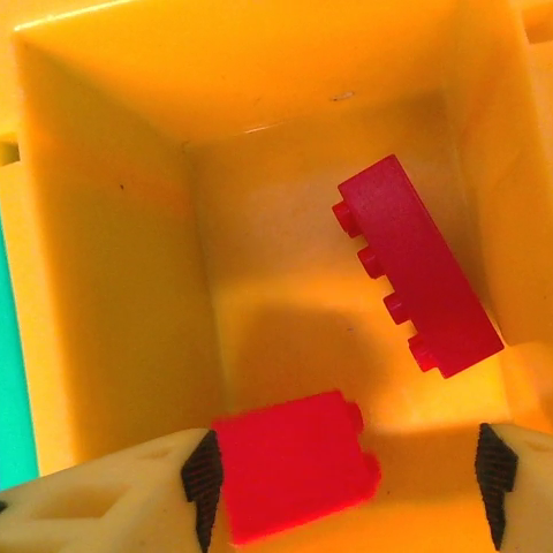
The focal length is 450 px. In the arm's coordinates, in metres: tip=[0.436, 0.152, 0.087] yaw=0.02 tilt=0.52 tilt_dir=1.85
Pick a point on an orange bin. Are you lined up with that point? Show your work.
Orange bin: at (108, 288)
Spot straight below the gripper: (374, 388)
Offset right in the image ≈ -0.059 m
Offset up in the image ≈ 0.034 m
Image right, in the arm's axes = (cos(yaw), sin(yaw)) = (cos(0.02), sin(0.02)) = (1.000, 0.020)
Image up, in the arm's axes = (-sin(yaw), cos(yaw)) = (-0.020, 1.000)
Move = offset right × image right + offset up × image up = -0.059 × (1.000, 0.020) + 0.034 × (-0.020, 1.000) = (-0.060, 0.033) m
Target = tip + move = (0.436, 0.152) + (-0.060, 0.033) = (0.376, 0.185) m
Length of the move = √((-0.060)² + 0.033²) = 0.068 m
Lined up (within 0.02 m)? 0.068 ≥ 0.02, so no
